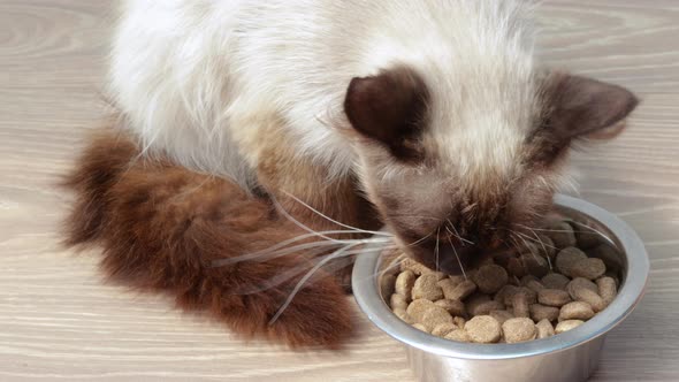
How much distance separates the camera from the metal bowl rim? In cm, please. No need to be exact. From the viewpoint of this photo, the metal bowl rim is 65 cm away.
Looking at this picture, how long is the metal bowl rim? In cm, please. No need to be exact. Judging from the image, the metal bowl rim is about 13 cm long.
